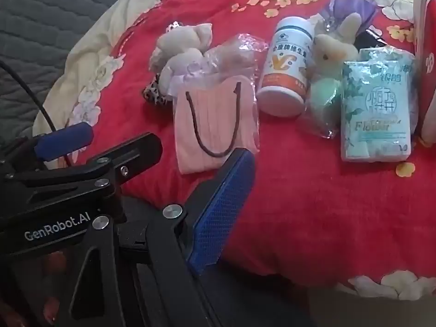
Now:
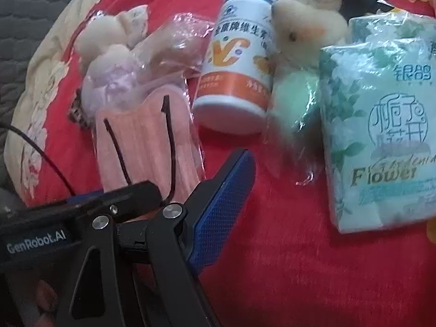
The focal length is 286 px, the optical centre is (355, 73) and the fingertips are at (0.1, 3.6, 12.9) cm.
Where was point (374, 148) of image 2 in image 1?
[367, 112]
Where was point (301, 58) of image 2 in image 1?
[330, 69]
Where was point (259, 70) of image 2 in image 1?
[302, 75]
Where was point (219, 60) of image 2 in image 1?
[277, 66]
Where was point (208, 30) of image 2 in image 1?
[265, 47]
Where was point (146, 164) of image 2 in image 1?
[215, 127]
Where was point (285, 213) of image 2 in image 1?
[312, 158]
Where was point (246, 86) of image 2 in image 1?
[294, 83]
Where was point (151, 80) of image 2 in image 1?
[225, 72]
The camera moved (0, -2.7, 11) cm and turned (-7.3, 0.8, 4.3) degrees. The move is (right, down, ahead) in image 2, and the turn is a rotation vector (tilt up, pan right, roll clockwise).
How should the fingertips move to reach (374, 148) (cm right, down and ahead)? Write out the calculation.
In image 1: (367, 112)
Lens distortion: small
Without the rotation = (367, 112) rotated by (7.3, -0.8, -4.3) degrees = (364, 74)
Parallax in y = 74 - 148 = -74 px
Pixels from centre = 74 - 73 = 1 px
Depth = (focal length * move down - pixels from centre * move ahead) / parallax = (286 * (-2.7) - 1 * 11) / (-74) = (-772.2 - 11) / (-74) = -783.2 / (-74) = 10.6 cm
Right of the camera = (x - centre x) * depth / focal length = (374 - 355) * 10.6 / 286 = 0.7 cm
Down from the camera = (y - centre y) * depth / focal length = (148 - 73) * 10.6 / 286 = 2.8 cm
From the fingertips = (right, down, depth) - fingertips = (0.7, 2.8, 10.6) - (0.1, 3.6, 12.9) = (0.6, -0.8, -2.3) cm
Would closing now pinch that exact spot? maybe
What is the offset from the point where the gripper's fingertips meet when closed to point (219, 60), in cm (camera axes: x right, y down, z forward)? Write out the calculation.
In image 1: (277, 66)
Lens distortion: too large to triangulate
Depth by eye ~ 15.6 cm
Right of the camera ~ -8.1 cm
Down from the camera ~ -0.8 cm
From the fingertips = (right, down, depth) - fingertips = (-8.1, -0.8, 15.6) - (0.1, 3.6, 12.9) = (-8.2, -4.4, 2.7) cm
Would closing now pinch that exact spot? no
